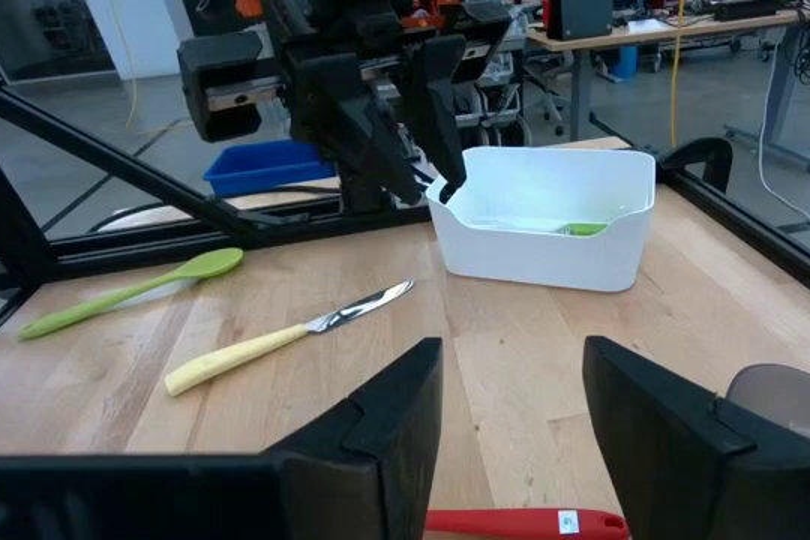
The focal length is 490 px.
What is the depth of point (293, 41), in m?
0.229
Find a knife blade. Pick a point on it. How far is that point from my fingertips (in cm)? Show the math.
Where the fingertips would meet: at (512, 355), depth ~ 10.9 cm
Knife blade: at (203, 368), depth ~ 37.2 cm
Forward = object depth - fingertip depth = 37.2 - 10.9 = 26.3 cm
Right of the fingertips ~ -21.2 cm
Down from the fingertips ~ 5.5 cm
Total distance = sqrt(forward**2 + right**2 + down**2) = sqrt(26.3**2 + (-21.2)**2 + 5.5**2) = 34.2 cm
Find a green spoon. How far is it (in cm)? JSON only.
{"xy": [213, 263], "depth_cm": 50.2}
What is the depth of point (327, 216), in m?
0.554
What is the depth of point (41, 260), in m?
0.512
